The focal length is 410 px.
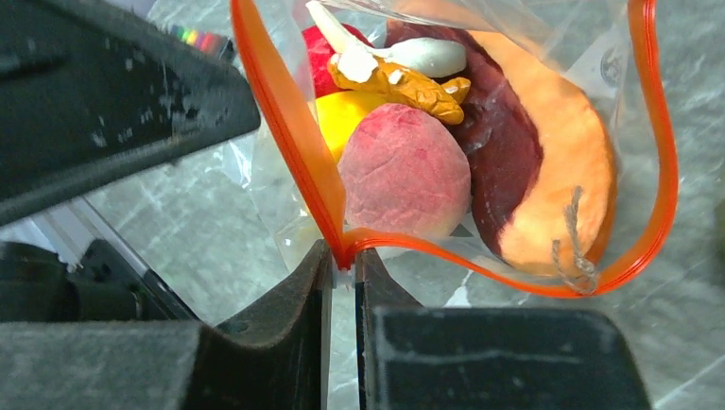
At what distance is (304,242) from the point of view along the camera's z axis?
1.038 ft

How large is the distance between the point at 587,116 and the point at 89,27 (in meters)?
0.20

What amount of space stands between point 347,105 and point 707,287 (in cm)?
22.0

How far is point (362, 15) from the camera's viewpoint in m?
0.36

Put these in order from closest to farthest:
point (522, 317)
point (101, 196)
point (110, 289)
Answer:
point (522, 317) → point (110, 289) → point (101, 196)

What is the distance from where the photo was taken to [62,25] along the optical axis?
70mm

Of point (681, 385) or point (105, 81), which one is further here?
point (681, 385)

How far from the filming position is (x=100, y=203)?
1.464 ft

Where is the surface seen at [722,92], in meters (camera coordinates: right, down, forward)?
(0.209, -0.066, 0.235)

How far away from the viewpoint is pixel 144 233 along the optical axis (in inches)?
15.89

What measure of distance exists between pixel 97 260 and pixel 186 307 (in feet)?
0.41

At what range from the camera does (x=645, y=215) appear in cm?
23.4

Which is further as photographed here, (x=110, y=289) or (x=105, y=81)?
(x=110, y=289)

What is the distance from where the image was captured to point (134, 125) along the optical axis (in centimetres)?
7.8

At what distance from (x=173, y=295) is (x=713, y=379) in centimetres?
38.0

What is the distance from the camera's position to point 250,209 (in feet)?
1.17

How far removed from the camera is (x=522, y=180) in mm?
200

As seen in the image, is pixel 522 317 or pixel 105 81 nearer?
pixel 522 317

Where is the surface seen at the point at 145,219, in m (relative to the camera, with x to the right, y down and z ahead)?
(-0.218, 0.015, 0.409)

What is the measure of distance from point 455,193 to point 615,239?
10.9 centimetres

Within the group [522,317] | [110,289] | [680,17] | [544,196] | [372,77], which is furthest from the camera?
[110,289]

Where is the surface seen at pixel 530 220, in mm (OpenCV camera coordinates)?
(79, 7, 192)

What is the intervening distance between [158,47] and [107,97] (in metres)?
0.01
